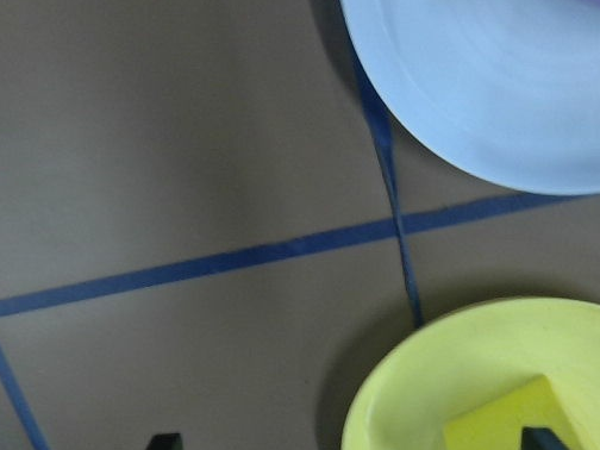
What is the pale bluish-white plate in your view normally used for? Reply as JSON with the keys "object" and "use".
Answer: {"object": "plate", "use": "holding or serving food"}
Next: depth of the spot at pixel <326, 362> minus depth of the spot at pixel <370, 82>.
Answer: 1.8 inches
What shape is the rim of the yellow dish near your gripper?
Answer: The rim of the yellow dish is round.
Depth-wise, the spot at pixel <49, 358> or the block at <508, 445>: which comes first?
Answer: The block at <508, 445>
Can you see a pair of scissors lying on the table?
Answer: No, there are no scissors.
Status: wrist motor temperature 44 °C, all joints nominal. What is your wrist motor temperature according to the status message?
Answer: 44 °C
